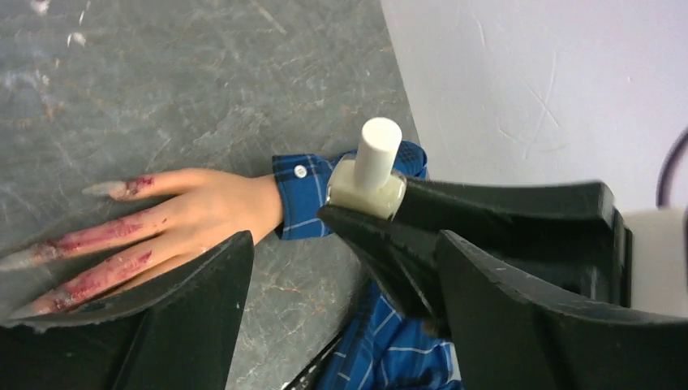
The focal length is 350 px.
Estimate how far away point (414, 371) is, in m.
0.448
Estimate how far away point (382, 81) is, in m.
0.650
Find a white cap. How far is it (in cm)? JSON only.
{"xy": [380, 134], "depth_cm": 13.2}
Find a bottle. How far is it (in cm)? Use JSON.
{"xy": [366, 186], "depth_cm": 15.4}
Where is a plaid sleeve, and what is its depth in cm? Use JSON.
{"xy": [302, 171], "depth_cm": 34.1}
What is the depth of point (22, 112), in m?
0.215
